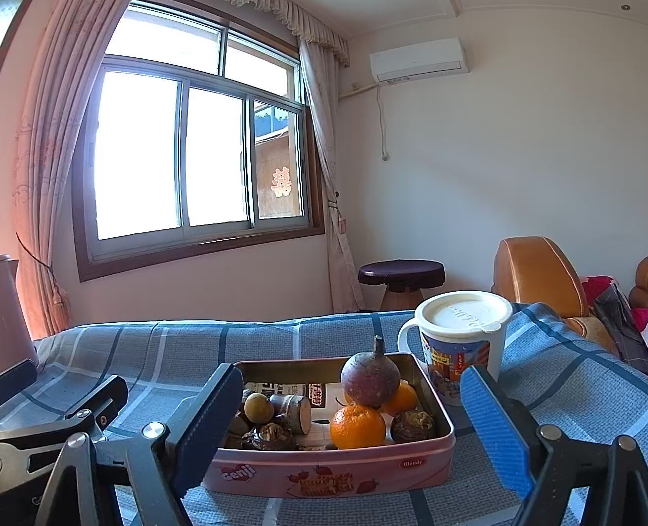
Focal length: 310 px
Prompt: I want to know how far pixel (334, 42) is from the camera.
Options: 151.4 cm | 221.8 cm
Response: 221.8 cm

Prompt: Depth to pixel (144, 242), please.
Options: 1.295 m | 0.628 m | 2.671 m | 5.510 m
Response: 1.295 m

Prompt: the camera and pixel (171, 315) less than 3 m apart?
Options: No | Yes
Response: Yes

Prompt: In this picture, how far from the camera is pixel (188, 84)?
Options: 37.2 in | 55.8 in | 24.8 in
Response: 55.8 in

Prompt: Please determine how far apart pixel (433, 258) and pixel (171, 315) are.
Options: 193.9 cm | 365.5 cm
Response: 193.9 cm

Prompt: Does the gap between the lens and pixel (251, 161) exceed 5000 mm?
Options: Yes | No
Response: No

